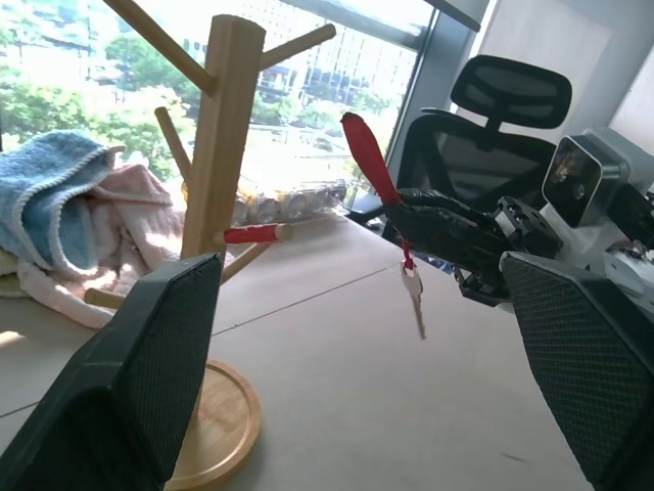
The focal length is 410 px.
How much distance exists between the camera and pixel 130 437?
2.41 inches

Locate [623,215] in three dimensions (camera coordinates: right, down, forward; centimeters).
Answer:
(15.7, -1.7, 21.2)

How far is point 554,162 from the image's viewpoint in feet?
0.819

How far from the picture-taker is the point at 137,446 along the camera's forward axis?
63mm

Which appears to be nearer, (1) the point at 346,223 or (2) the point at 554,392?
(2) the point at 554,392

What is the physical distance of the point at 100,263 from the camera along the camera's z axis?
1.430ft

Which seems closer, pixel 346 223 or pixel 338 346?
pixel 338 346

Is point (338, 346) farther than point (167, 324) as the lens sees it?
Yes

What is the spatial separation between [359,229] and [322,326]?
0.349 metres

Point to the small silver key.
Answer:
[413, 297]

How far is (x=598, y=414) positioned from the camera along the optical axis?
6.5cm

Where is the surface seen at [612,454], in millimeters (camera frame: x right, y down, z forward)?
(44, 32, 62)

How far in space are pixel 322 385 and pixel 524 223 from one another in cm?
24.0

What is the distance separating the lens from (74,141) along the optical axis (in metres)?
0.451

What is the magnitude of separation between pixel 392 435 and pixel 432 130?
38.54 inches

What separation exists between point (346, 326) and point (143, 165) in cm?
31.2

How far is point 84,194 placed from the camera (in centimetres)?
47.1

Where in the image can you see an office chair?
(506,102)

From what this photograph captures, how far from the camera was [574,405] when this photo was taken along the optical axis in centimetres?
7.2
